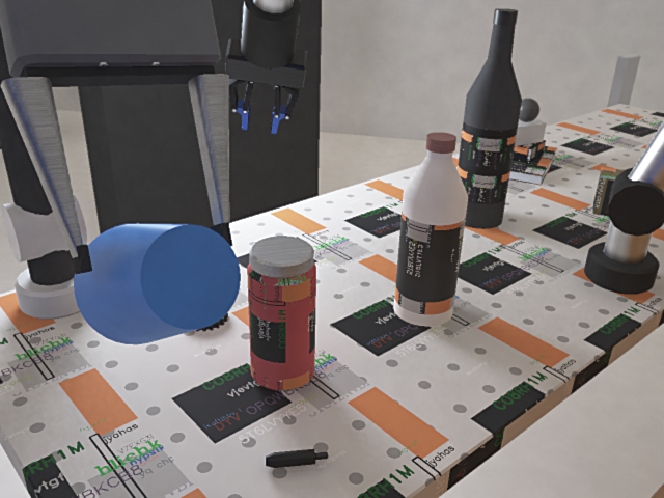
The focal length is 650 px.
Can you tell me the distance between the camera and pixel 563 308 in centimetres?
77.2

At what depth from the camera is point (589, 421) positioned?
170.7 centimetres

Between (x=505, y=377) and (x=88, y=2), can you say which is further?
(x=505, y=377)

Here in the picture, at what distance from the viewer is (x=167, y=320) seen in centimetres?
37.5

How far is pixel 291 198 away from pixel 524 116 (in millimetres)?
1427

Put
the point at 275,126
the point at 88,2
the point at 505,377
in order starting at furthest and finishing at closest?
1. the point at 275,126
2. the point at 505,377
3. the point at 88,2

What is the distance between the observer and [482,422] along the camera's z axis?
0.594 m

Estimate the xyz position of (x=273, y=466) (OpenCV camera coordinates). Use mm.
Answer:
(-48, 178, 534)

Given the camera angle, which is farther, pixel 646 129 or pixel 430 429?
pixel 646 129

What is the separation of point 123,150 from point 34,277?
1326 millimetres

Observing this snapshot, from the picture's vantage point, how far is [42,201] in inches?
26.77

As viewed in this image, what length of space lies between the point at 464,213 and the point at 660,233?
0.445m

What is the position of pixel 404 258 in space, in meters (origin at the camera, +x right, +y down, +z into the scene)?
(0.079, 0.011, 0.711)

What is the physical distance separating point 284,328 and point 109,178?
158.3 centimetres

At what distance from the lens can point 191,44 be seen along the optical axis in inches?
17.00

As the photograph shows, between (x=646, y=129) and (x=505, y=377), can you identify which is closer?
(x=505, y=377)

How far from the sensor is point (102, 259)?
0.421m

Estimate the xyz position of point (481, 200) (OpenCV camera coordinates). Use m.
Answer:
(0.217, -0.070, 0.941)

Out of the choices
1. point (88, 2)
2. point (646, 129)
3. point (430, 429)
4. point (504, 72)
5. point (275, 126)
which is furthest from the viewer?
point (646, 129)

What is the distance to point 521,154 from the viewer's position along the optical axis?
1.174 m

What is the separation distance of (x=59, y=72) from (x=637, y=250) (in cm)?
67.7

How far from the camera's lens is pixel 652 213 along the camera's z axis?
0.755 meters

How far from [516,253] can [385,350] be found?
0.302 metres
